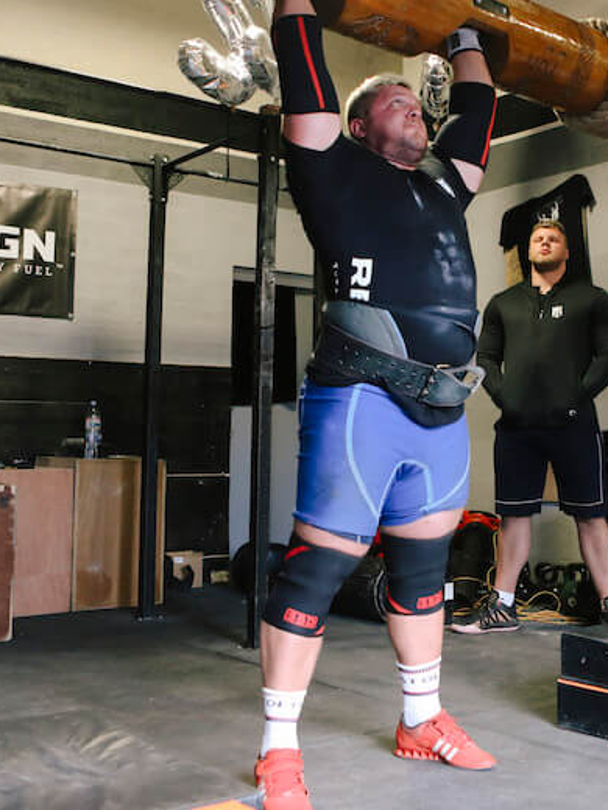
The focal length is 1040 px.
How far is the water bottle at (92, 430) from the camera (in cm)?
569.5
